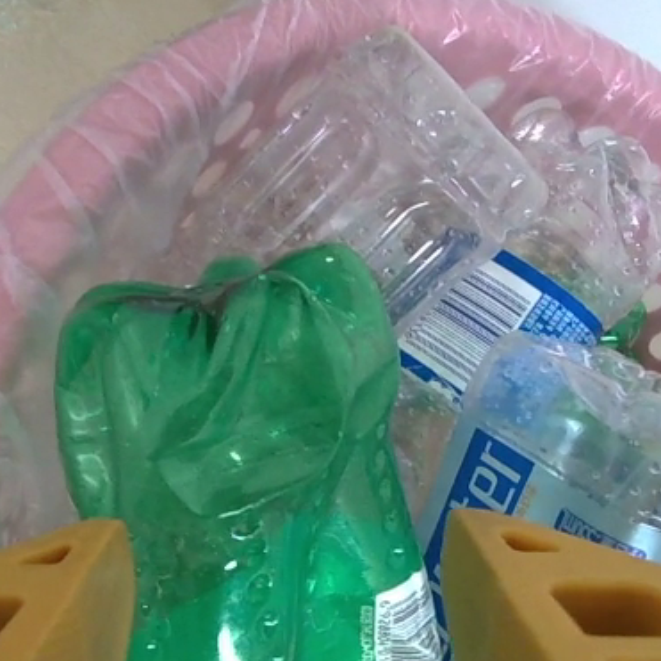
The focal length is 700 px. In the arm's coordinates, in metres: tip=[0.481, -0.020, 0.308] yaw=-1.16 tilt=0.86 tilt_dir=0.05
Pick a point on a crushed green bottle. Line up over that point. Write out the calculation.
Crushed green bottle: at (230, 456)
Going straight down, the gripper lands at: (239, 542)
Gap right in the image ≈ -0.004 m
Gap up in the image ≈ 0.013 m
Image right, in the arm's axes = (cos(yaw), sin(yaw)) = (cos(-1.16), sin(-1.16)) = (0.399, -0.917)
Image up, in the arm's axes = (-sin(yaw), cos(yaw)) = (0.917, 0.399)
Move = gap right × image right + gap up × image up = -0.004 × (0.399, -0.917) + 0.013 × (0.917, 0.399) = (0.010, 0.009) m
New position = tip + move = (0.481, -0.020) + (0.010, 0.009) = (0.491, -0.011) m
Length of the move = √(0.010² + 0.009²) = 0.013 m
Lined up before the move (within 0.02 m)? 0.013 < 0.02, so yes
